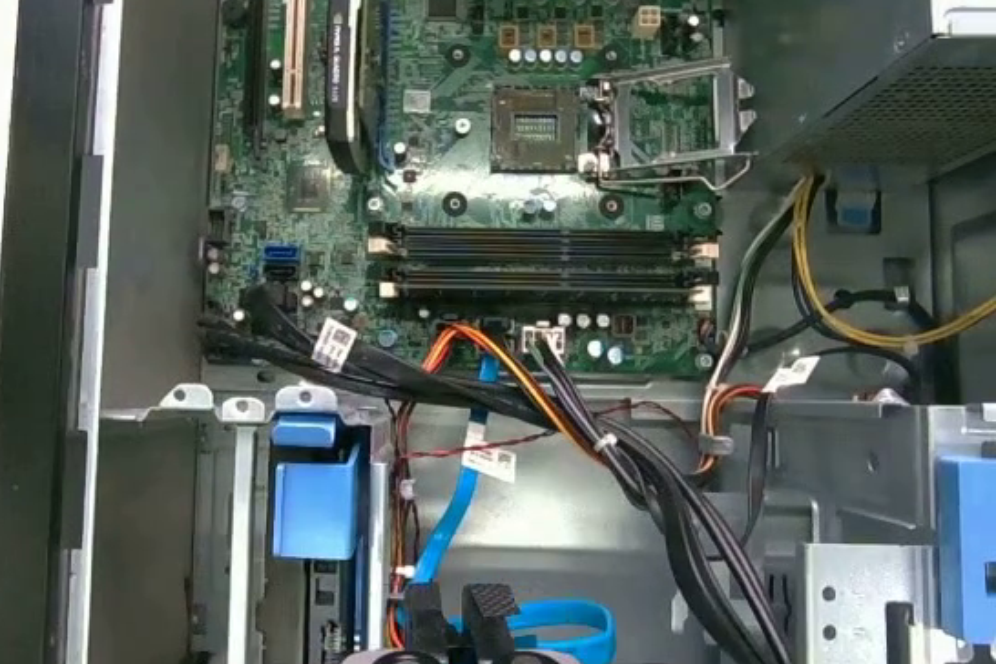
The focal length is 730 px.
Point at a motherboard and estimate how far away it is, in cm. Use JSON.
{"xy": [425, 46], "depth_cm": 35.7}
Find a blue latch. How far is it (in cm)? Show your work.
Location: (965, 480)
Edge pixels: (965, 458), (965, 639)
Apparent span = 639 - 458 = 181 px
Actual span ~ 4.5 cm
Distance from the camera = focal length * actual span / apparent span = 730 * 4.5 / 181 = 18.1 cm
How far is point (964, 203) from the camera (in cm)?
32.8
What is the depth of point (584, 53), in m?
0.351
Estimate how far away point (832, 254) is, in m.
0.350
